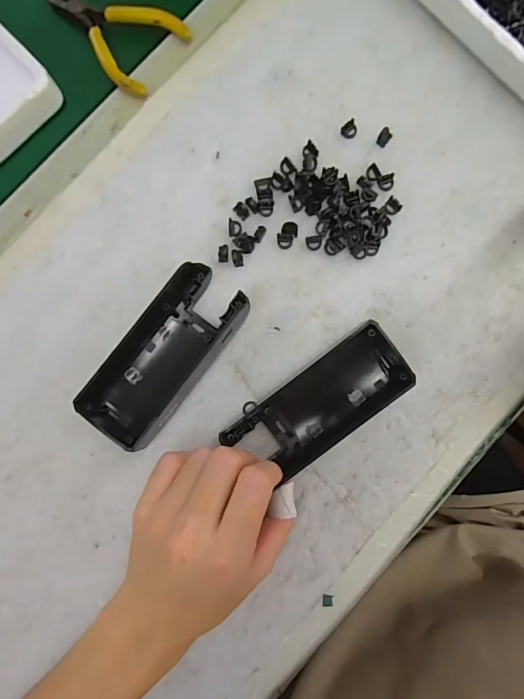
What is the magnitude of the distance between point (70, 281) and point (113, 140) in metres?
0.10

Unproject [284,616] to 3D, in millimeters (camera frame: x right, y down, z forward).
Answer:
(14, 157, 218)

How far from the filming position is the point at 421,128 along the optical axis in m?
0.26

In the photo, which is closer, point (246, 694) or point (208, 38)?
point (246, 694)

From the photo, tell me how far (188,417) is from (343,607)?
146 mm

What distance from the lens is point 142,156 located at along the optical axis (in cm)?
26.7

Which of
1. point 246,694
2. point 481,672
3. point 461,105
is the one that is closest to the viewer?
point 481,672

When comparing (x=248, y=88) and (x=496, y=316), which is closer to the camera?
(x=496, y=316)

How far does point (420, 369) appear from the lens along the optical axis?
0.767 feet

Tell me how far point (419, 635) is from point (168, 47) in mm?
427

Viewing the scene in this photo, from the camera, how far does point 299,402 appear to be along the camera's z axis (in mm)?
238

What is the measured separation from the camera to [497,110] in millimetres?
260

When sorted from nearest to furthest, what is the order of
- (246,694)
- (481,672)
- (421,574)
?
(481,672), (246,694), (421,574)

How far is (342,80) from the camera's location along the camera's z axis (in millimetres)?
269

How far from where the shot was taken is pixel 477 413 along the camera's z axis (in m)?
0.23

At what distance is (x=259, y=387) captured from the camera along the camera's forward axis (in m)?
0.24

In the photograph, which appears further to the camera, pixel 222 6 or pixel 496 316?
pixel 222 6

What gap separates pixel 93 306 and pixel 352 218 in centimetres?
17.1

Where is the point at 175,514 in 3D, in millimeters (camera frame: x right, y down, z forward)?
(-41, 80, 186)

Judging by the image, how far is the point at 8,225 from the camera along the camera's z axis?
0.910 ft

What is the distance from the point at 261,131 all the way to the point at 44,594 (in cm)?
31.7

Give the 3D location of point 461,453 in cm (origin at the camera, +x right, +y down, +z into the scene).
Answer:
(12.3, 6.5, 22.9)

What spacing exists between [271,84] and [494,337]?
21.7 centimetres
